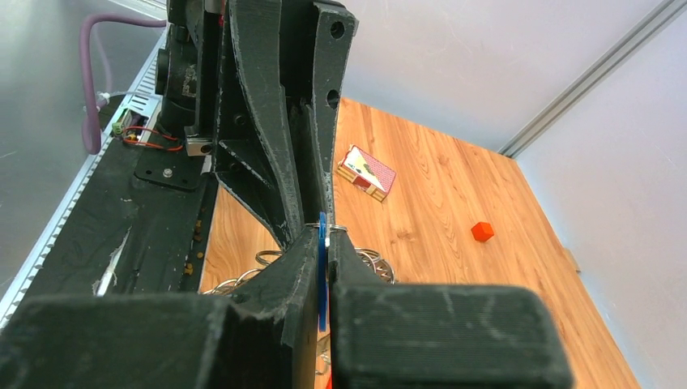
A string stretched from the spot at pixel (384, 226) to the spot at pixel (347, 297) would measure 50.2 cm.
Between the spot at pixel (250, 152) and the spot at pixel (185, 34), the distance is 23.2 cm.
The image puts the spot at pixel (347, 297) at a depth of 3.4 cm.
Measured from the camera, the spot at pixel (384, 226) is 53.0 cm away.
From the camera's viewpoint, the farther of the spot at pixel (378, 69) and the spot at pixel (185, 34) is the spot at pixel (378, 69).
